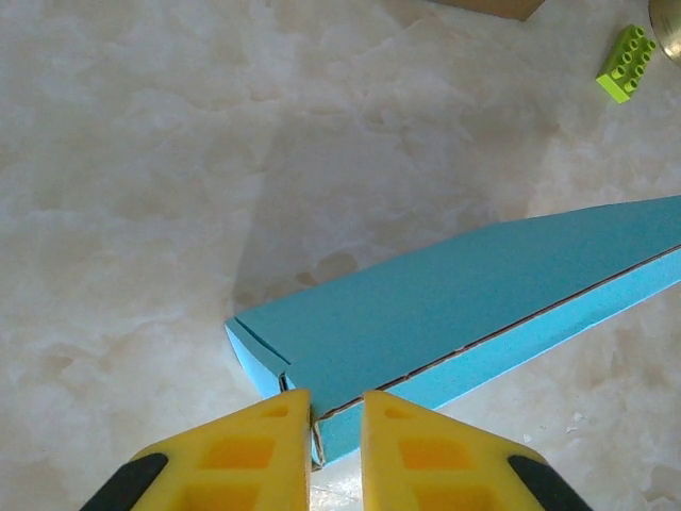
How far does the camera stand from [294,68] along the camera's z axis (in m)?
0.262

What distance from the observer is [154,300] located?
0.728 feet

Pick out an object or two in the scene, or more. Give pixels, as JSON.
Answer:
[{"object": "box", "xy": [447, 310]}]

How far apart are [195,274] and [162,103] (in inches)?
3.85

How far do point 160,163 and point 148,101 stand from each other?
3.6 centimetres

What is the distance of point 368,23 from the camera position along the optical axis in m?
0.282

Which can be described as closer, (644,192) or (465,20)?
(465,20)

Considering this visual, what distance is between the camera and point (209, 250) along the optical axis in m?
0.233

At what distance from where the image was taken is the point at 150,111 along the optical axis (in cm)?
23.2

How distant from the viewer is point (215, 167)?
9.43 inches

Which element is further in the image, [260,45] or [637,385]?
[637,385]

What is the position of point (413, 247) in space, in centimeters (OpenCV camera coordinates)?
(5.2, -0.8, 27.4)

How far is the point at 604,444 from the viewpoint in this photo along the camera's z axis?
0.305 m

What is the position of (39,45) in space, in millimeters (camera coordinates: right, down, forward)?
(-154, -112, 218)

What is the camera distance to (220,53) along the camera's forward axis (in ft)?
0.813

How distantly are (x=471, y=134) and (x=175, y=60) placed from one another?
201mm

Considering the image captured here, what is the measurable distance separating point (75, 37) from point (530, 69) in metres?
0.312

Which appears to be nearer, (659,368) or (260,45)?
(260,45)
